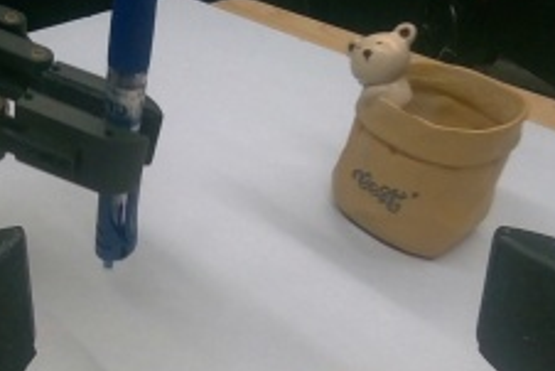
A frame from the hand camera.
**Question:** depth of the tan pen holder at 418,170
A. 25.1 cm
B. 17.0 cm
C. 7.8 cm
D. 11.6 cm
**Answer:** A. 25.1 cm

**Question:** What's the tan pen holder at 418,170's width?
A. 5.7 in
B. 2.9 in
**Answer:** B. 2.9 in

